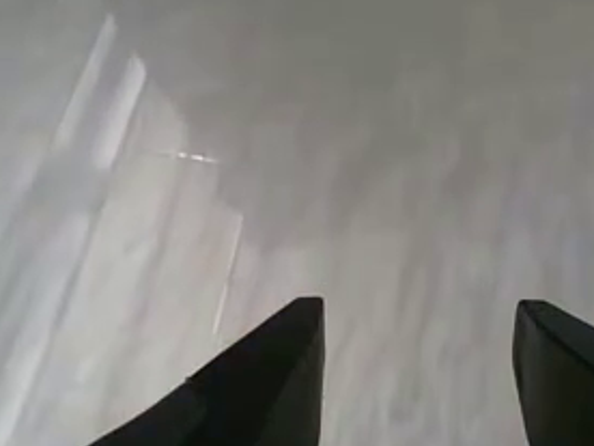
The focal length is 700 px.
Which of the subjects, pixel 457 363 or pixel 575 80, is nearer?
pixel 457 363

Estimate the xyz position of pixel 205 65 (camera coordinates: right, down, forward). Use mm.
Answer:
(-33, -57, 253)

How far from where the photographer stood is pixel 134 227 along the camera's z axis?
214 mm

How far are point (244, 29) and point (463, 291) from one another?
0.129m

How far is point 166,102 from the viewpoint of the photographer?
0.792 ft

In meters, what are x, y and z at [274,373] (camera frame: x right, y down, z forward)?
(-0.002, 0.017, 0.079)

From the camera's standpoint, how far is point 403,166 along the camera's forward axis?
239 mm

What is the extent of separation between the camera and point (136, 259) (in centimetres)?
20.8

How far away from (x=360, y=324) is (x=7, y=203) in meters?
0.112

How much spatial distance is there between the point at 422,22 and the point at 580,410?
0.746ft

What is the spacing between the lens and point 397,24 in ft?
0.906

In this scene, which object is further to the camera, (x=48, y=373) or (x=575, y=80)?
(x=575, y=80)

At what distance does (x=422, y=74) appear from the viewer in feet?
0.863

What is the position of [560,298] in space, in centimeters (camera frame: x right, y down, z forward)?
(8.5, 2.4, 21.9)

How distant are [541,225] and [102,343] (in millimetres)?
145

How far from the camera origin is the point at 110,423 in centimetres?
18.3

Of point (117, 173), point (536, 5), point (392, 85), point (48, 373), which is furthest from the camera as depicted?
point (536, 5)

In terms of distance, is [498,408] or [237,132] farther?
[237,132]

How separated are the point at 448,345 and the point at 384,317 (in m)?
0.021

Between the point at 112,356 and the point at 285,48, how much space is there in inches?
5.18

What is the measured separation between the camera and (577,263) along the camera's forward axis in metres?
0.226

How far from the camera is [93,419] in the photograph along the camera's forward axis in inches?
7.22

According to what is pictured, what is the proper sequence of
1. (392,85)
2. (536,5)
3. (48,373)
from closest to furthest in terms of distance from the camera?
(48,373) < (392,85) < (536,5)
